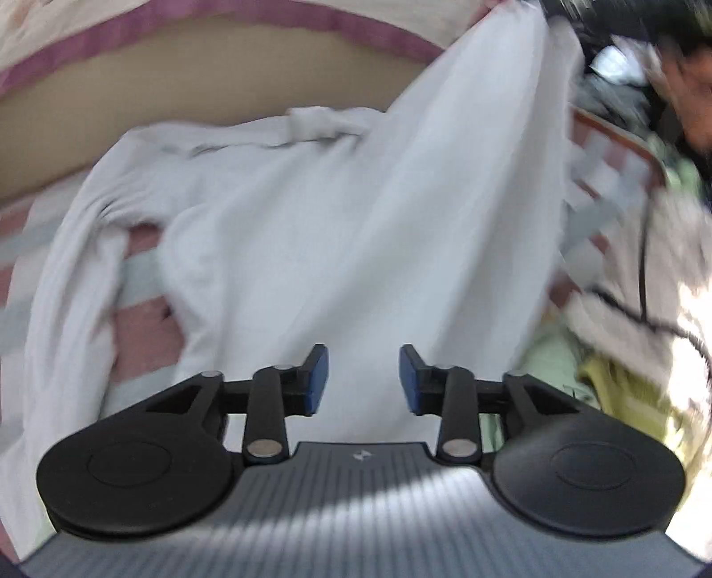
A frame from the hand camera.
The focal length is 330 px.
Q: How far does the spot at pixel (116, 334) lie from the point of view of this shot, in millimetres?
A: About 201 mm
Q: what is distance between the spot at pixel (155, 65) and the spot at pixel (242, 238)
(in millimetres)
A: About 315 mm
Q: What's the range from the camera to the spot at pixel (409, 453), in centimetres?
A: About 6.1 cm
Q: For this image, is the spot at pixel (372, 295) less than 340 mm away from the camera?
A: Yep
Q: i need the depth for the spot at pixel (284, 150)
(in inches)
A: About 15.7 in
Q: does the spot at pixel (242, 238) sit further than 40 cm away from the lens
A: Nope
